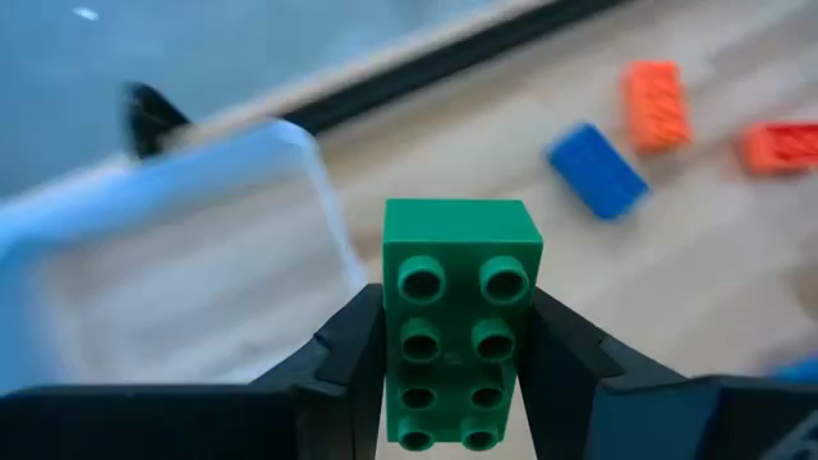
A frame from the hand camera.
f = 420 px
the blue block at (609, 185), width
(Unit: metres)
0.04

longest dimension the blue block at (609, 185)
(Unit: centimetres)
6

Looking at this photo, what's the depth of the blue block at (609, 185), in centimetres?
28

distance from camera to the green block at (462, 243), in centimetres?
8

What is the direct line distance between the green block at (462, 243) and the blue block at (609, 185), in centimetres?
24

